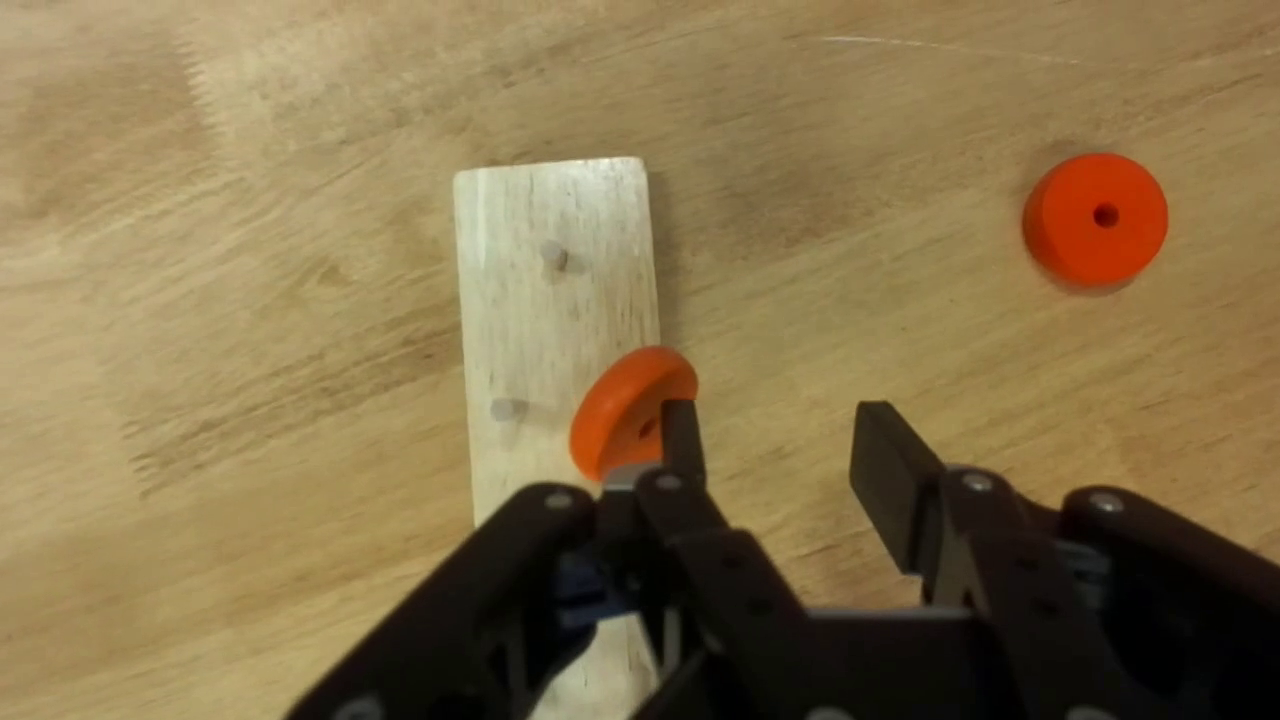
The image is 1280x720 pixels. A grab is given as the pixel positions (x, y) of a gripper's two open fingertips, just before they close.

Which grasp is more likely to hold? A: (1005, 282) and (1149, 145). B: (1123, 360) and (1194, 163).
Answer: A

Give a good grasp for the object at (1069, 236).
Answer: [[1042, 130], [1126, 317]]

